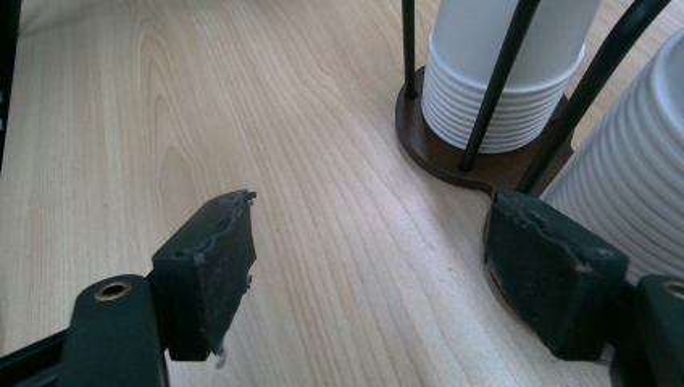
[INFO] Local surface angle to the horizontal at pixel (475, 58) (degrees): 83
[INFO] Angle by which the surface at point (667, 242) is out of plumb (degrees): 2
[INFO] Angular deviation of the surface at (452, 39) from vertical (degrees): 9
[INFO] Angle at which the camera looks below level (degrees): 60
